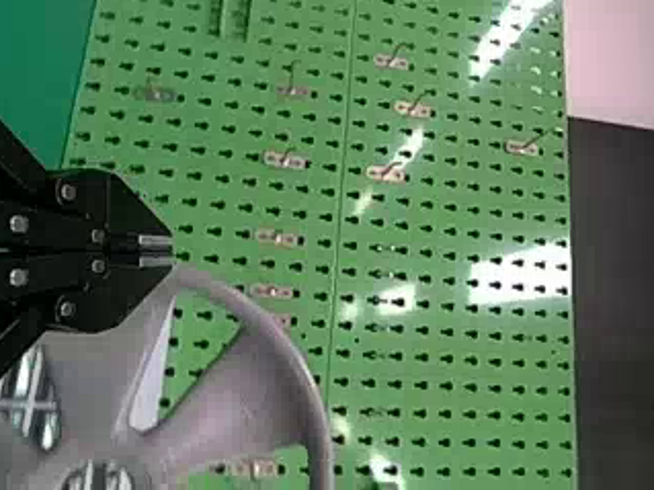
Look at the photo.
* **the surface at <620, 218> vs the surface at <564, 370> closest:** The surface at <564, 370>.
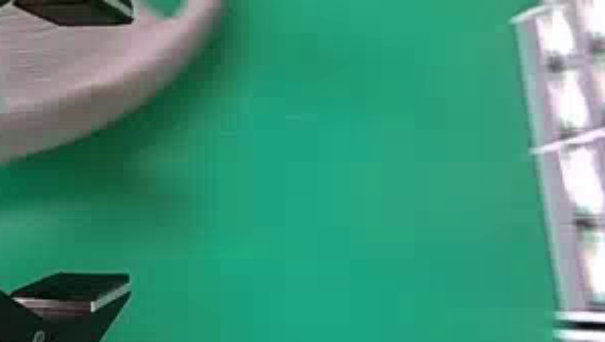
* **the surface at <563, 168> vs the surface at <330, 266> closest:** The surface at <330, 266>.
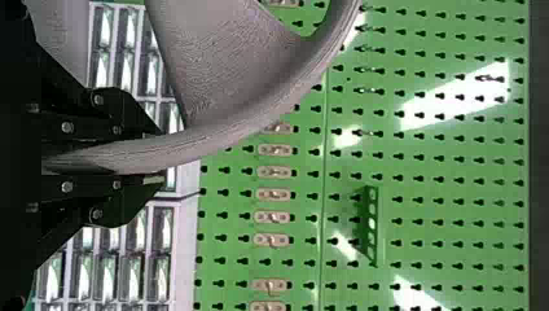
* **the surface at <192, 192> vs the surface at <515, 51> closest:** The surface at <192, 192>.
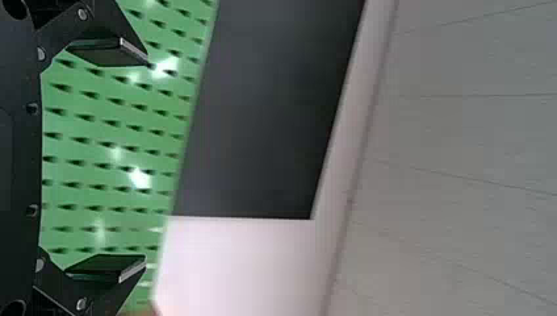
* **the surface at <509, 282> vs the surface at <469, 113> closest:** The surface at <509, 282>.
